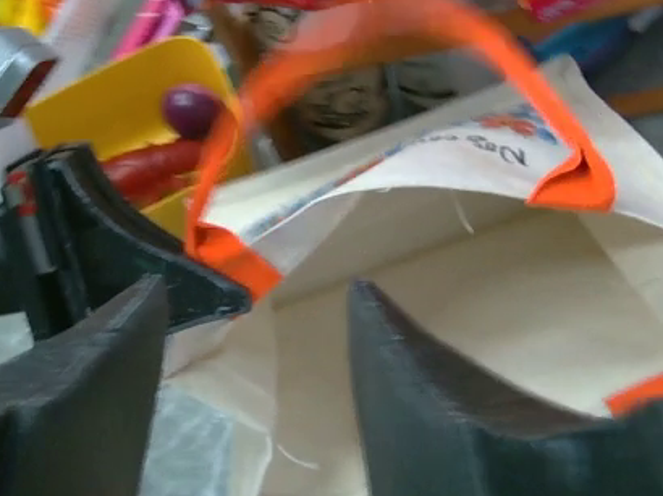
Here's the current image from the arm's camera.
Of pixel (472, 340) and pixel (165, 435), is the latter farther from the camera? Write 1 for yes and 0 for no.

1

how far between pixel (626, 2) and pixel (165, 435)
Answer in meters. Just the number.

0.525

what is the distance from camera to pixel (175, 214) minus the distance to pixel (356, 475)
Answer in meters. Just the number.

0.135

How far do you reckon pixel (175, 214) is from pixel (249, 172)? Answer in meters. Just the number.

0.089

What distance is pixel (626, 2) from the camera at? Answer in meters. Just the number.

0.482

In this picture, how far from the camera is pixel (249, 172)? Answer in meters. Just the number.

0.627

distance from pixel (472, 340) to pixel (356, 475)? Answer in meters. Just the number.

0.124

